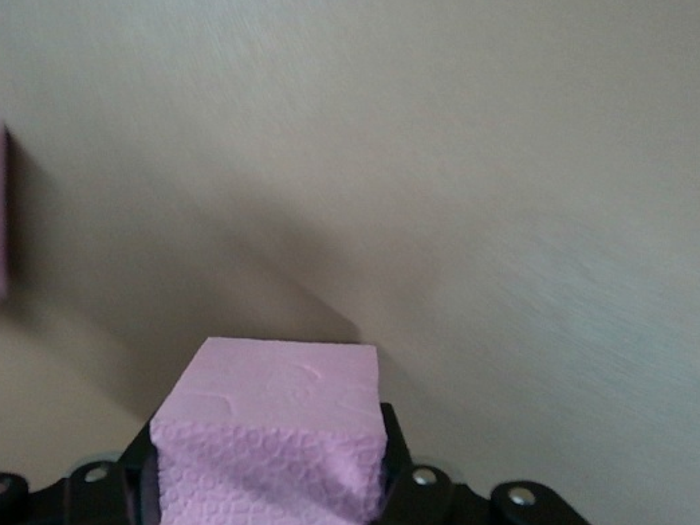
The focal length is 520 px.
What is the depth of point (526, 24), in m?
0.17
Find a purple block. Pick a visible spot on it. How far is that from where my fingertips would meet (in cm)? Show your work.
Where the fingertips would meet: pixel (276, 444), depth ≈ 16.4 cm
Purple block: pixel (270, 437), depth ≈ 12.5 cm
Ahead = object depth - fingertip depth = 12.5 - 16.4 = -3.9 cm
Right of the fingertips ≈ 0.1 cm
Down from the fingertips ≈ -1.7 cm
Total distance = √(ahead² + right² + down²) = √((-3.9)² + 0.1² + (-1.7)²) = 4.3 cm
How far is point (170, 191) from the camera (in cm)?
18.6
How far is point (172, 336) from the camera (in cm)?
19.7
